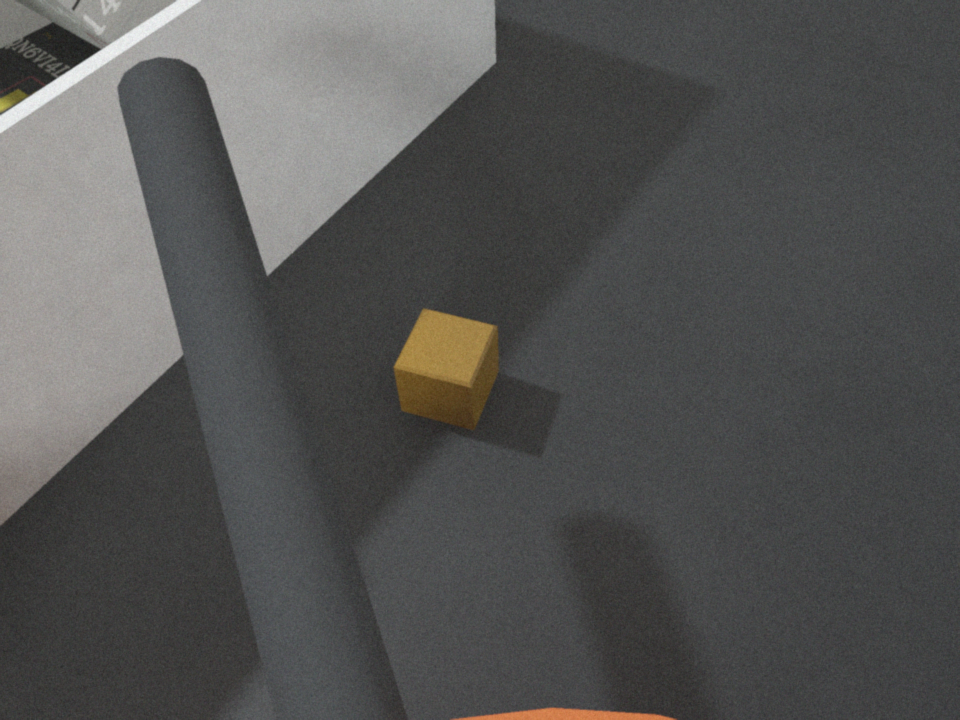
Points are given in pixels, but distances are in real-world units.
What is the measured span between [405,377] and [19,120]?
5.50 inches

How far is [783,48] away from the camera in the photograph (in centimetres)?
45.7

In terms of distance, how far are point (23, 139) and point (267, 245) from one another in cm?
12.2

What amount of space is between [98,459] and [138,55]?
0.142 metres

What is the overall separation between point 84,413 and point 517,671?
0.580ft

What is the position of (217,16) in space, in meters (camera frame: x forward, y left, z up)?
(0.287, 0.086, 0.113)

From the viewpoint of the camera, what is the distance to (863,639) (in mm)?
266

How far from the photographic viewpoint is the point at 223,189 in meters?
0.200

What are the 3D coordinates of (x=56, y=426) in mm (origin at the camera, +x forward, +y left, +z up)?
(303, 147, -23)

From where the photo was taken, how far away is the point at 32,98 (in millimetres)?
249

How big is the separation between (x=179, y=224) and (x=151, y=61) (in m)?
0.050

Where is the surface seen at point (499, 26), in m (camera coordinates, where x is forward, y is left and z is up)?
(0.479, -0.011, 0.183)

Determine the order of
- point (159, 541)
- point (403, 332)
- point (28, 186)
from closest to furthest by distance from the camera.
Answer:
point (28, 186) → point (159, 541) → point (403, 332)

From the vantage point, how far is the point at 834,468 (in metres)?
0.303

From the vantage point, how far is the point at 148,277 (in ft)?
1.017

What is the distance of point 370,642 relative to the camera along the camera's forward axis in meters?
0.156

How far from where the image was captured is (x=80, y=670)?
26.8 centimetres

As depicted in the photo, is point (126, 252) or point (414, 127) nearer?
point (126, 252)

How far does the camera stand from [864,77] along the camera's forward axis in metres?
0.440

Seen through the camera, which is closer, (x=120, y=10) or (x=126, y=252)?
(x=126, y=252)

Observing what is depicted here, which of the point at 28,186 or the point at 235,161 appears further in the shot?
the point at 235,161

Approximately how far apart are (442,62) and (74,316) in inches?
8.40

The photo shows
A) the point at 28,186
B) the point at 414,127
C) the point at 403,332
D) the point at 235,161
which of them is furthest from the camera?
the point at 414,127
